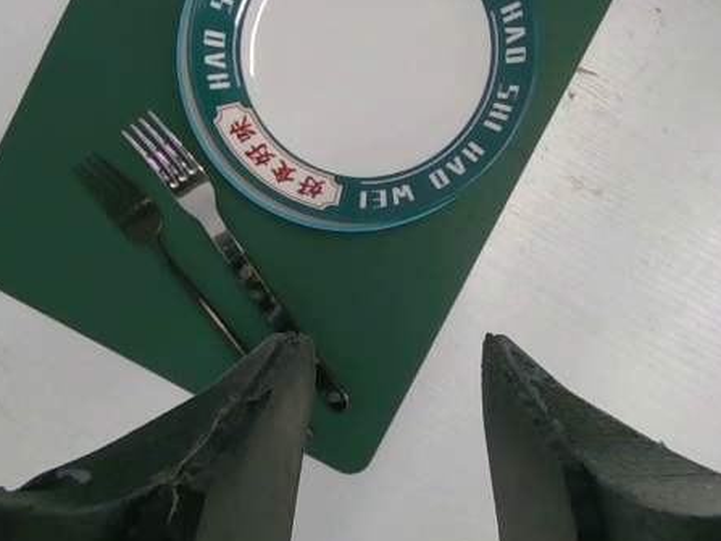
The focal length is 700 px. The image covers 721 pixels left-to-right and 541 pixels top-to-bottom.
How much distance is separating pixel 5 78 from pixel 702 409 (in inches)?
18.56

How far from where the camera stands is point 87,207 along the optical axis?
43.6 centimetres

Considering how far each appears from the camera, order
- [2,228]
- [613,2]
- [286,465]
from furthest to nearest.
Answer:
1. [2,228]
2. [613,2]
3. [286,465]

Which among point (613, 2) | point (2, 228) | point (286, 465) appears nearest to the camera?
point (286, 465)

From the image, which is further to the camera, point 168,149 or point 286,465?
point 168,149

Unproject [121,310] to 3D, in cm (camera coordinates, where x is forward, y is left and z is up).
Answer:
(43.9, 14.6, -2.5)

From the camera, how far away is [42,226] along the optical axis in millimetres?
439

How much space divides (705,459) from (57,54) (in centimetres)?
46.7

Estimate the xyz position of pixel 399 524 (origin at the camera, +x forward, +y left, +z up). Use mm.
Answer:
(437, -25, -158)

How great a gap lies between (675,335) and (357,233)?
0.203 m

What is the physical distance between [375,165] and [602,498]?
1.174ft

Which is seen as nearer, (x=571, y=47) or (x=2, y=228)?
(x=571, y=47)

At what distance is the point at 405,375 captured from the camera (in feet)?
1.405

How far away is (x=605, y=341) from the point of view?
0.419m

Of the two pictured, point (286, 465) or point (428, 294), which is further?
point (428, 294)

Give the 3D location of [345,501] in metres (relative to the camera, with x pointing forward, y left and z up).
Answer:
(0.439, 0.008, -0.143)

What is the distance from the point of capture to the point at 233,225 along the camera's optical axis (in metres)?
0.429

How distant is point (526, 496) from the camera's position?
0.320ft

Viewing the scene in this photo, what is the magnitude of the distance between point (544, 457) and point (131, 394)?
0.399 metres

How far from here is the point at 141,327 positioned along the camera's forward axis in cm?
43.9

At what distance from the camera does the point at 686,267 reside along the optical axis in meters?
0.412

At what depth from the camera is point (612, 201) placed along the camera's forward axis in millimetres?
413

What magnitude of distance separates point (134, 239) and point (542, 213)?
248 millimetres
